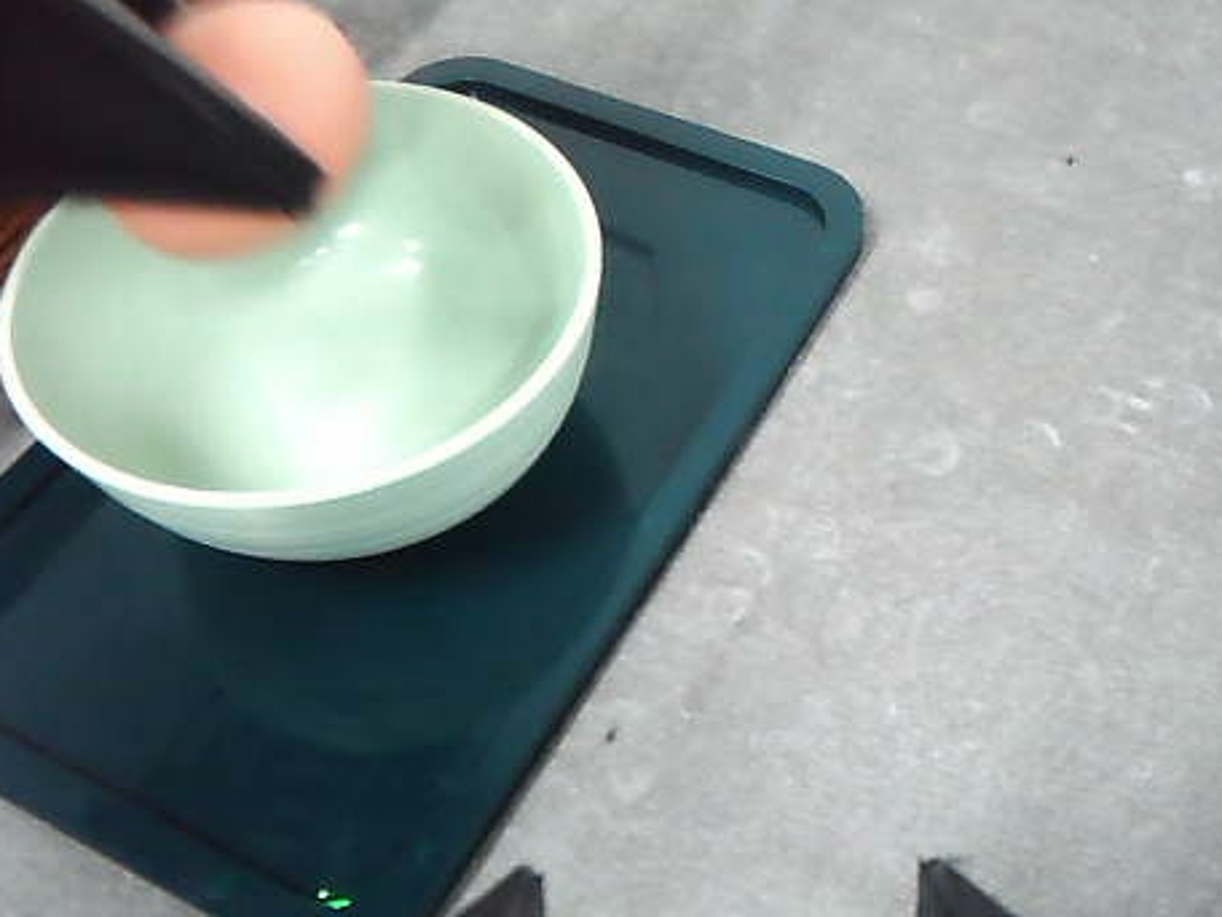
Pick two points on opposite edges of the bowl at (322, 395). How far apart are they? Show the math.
Real size ≈ 12.2 cm
Edges: (47, 445), (598, 236)
Size in the image = √((598 − 47)² + (445 − 236)²) = 589 px
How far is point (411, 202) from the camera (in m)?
0.310
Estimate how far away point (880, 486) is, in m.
0.318
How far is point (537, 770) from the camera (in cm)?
27.8
